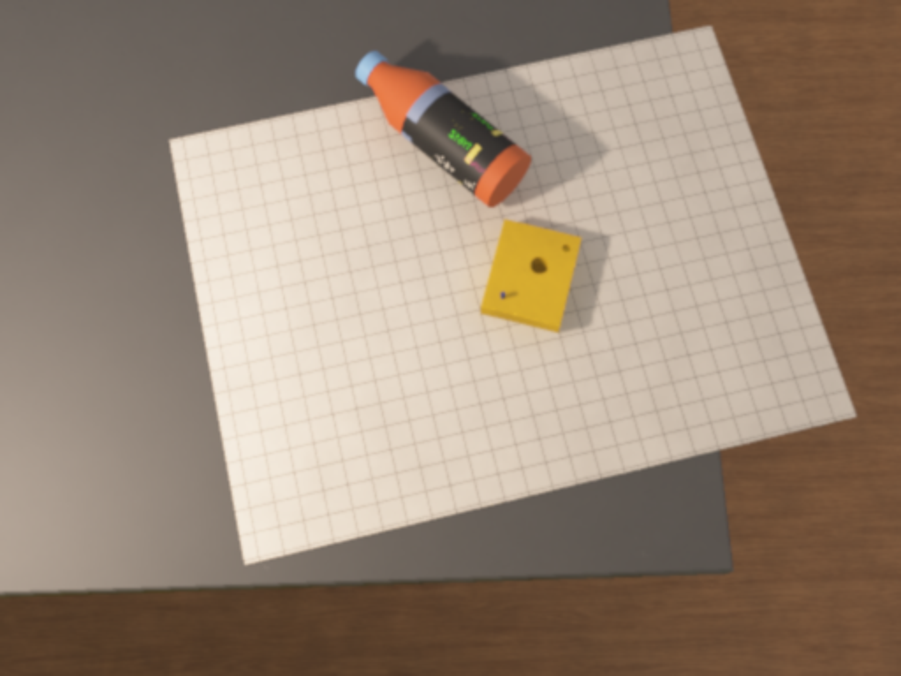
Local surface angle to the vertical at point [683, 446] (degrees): 89 degrees
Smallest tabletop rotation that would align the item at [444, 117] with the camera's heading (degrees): 47 degrees
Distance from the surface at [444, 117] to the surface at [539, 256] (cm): 14.7 cm
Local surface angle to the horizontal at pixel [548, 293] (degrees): 0 degrees
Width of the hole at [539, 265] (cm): 1.6 cm
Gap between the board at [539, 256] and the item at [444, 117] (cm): 1.7 cm
